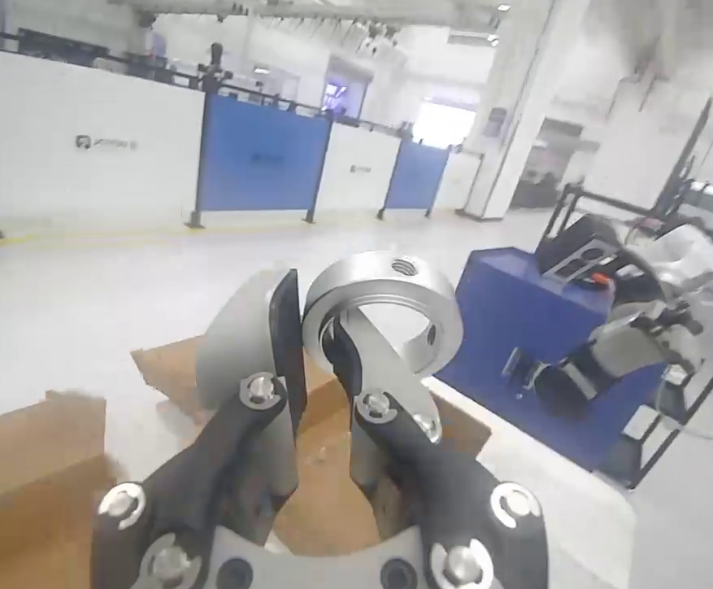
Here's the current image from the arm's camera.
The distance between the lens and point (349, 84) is 6.47 m.
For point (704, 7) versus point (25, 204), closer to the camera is point (25, 204).
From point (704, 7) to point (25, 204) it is 8.20 m.
